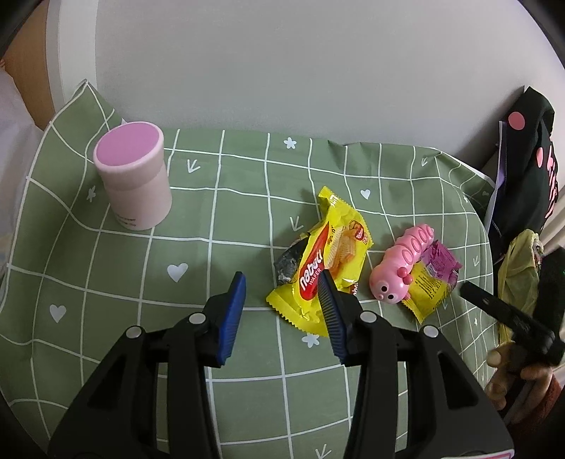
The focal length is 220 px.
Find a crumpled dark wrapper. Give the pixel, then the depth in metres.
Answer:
[288,263], 0.152 metres

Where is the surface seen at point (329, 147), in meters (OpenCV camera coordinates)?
(0.059, -0.093, 0.242)

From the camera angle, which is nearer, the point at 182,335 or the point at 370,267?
the point at 182,335

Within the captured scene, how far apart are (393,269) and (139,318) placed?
0.641 feet

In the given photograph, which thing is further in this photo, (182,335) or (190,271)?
(190,271)

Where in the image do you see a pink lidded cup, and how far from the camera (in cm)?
(132, 177), 10.2 cm

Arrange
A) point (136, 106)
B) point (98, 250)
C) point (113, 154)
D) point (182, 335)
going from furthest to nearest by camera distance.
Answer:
point (136, 106) > point (98, 250) > point (113, 154) > point (182, 335)

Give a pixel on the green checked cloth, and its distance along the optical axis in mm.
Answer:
(198, 268), 143 mm

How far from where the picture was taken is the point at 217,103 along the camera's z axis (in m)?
0.18

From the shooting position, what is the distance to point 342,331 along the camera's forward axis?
7.4cm

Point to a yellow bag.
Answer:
[519,282]

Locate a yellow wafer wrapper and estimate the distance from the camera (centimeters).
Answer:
(328, 261), 16.5 centimeters

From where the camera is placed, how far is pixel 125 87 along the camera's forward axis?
0.449 ft

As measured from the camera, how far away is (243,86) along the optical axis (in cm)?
17.3

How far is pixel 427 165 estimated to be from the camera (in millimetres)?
235

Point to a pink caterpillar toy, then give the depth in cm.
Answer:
(403,268), 16.0 cm

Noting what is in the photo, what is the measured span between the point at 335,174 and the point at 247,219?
0.411ft

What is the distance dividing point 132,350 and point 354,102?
0.26m

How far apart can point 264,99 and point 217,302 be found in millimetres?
187

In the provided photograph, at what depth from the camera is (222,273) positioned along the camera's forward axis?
147 mm

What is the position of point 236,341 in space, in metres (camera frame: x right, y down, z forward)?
(-0.028, 0.074, 0.124)

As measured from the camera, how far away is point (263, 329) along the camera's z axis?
13.4 centimetres

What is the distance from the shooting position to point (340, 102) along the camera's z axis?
7.77 inches
